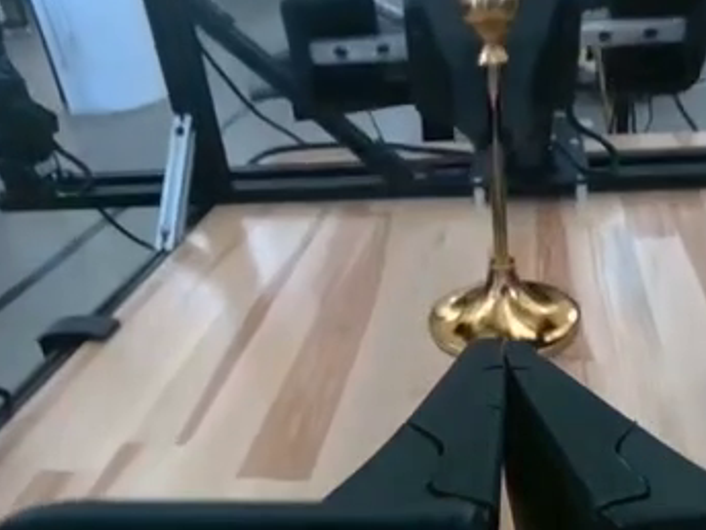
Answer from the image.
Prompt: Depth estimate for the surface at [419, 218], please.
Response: 66.8cm.

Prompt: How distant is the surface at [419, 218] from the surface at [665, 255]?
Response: 23.9cm.

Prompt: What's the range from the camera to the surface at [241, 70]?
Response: 76.4cm.

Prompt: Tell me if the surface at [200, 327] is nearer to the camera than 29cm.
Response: Nope.

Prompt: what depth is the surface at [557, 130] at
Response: 71.5cm.

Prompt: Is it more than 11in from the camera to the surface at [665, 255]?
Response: Yep.

